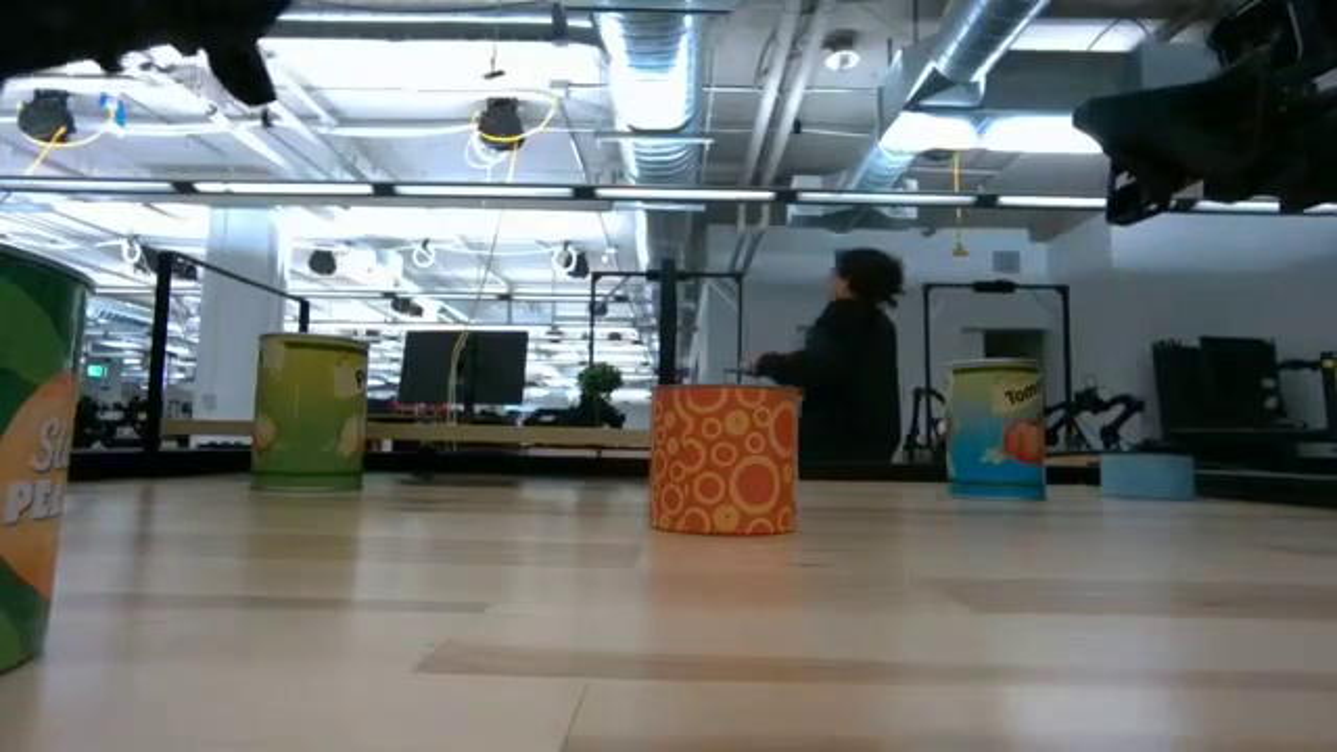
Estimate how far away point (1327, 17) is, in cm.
34.4
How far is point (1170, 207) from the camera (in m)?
0.42
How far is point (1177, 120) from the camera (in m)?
0.35
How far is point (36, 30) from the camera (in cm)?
36.7
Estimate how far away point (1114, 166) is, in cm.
45.8
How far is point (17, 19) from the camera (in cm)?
36.0
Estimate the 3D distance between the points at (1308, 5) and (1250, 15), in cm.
2.7
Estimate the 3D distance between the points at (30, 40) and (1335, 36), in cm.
68.7
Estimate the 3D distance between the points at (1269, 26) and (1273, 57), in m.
0.06
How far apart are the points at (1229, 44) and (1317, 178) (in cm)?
9.5
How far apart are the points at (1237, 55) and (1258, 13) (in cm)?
2.3
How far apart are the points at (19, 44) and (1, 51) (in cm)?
1.1
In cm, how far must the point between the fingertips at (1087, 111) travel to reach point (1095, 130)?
1.3
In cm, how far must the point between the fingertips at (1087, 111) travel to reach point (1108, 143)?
2.2
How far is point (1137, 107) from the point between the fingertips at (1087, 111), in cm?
2.3
